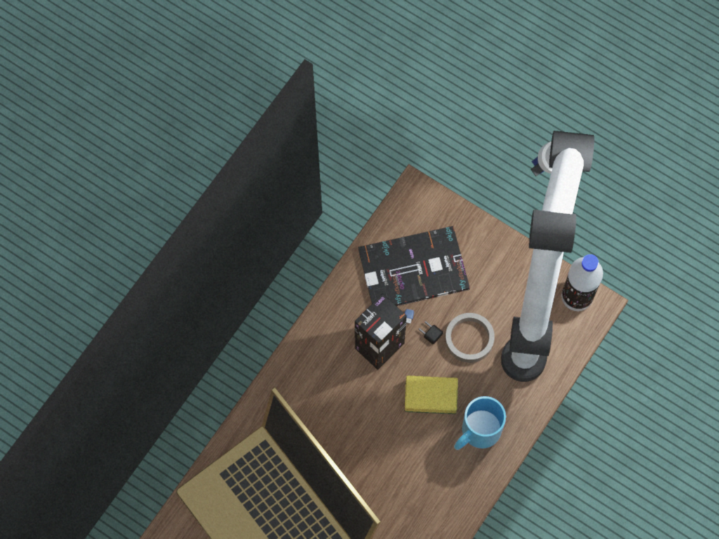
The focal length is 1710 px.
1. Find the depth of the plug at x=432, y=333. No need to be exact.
3.4 m
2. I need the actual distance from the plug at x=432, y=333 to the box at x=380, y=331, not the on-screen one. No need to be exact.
0.2 m
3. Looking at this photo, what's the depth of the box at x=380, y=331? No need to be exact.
3.2 m
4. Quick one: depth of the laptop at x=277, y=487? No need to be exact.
3.3 m
